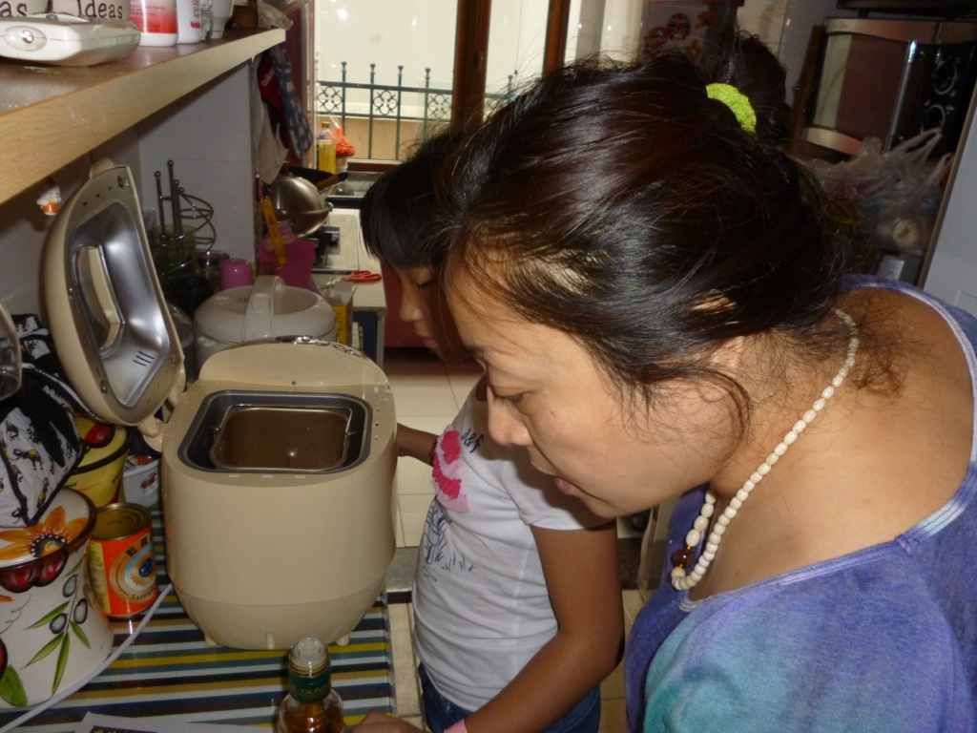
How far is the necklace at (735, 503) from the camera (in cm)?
49.6
